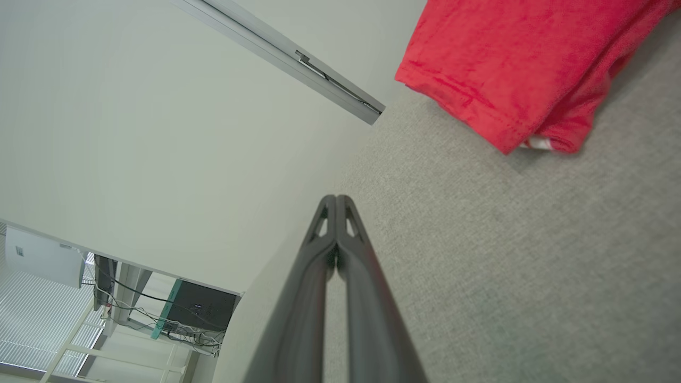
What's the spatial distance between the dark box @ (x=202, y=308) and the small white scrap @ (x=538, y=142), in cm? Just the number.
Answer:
200.5
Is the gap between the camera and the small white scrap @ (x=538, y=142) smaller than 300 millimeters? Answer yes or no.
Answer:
yes
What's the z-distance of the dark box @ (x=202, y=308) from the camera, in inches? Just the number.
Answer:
66.0
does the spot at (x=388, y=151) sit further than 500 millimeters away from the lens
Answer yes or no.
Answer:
no
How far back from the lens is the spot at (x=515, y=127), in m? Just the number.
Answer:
0.131
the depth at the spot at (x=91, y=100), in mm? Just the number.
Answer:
638
